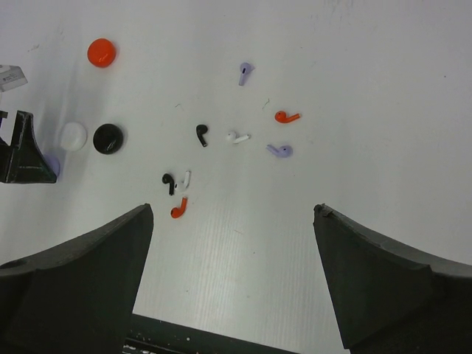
Does the lavender earbud at x=284, y=151 lie left or right of the jaws?
right

how far do the fingers have to go forward to get to the lavender earbud at x=284, y=151
about 176 millimetres

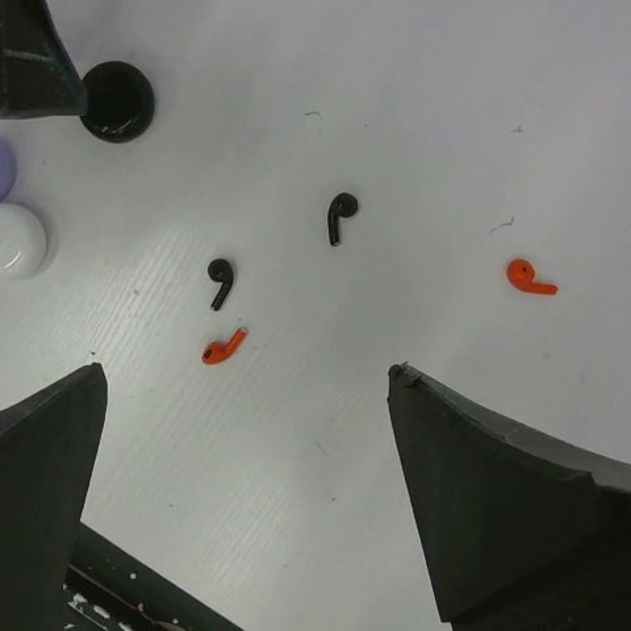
Does the black earbud at x=345, y=204 lie left or right of the jaws?
right

how far do the fingers have to go forward to get to the black earbud at x=345, y=204
about 169 millimetres

